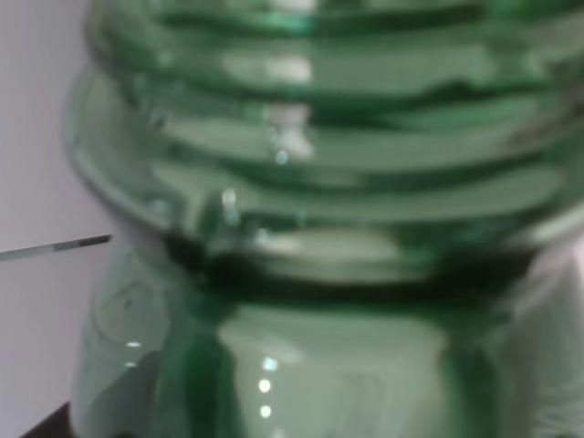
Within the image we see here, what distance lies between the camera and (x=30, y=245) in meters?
0.363

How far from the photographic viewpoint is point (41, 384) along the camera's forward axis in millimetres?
361

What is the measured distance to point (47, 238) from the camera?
366 mm

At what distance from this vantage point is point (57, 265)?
14.62 inches
